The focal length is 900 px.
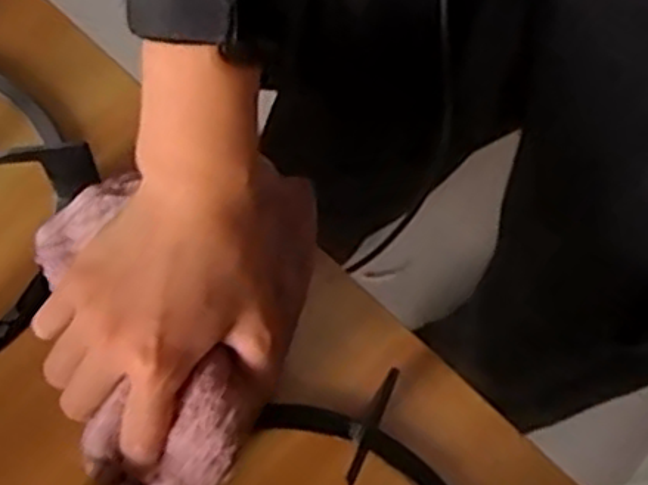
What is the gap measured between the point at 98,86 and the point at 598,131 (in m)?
0.281

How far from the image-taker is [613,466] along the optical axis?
1.113m

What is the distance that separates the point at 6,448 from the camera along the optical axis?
420mm

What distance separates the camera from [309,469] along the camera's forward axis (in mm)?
432

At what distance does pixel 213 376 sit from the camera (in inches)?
14.52

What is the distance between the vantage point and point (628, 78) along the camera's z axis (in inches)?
18.12

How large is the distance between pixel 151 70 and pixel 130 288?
3.37 inches

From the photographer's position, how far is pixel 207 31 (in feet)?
1.019

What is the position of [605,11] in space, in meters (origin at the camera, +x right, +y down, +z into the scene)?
(0.133, -0.110, 0.440)

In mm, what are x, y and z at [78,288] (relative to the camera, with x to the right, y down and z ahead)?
(-101, 19, 366)

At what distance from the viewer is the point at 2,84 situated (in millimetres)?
489

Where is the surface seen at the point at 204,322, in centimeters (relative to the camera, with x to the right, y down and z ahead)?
(-4.8, 3.1, 35.5)

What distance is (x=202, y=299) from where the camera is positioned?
1.156ft

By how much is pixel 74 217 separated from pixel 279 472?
0.154m

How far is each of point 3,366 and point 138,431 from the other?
11.1 cm

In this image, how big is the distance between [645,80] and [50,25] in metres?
0.323

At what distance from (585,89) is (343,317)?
0.597 feet

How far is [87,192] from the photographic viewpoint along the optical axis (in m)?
0.419
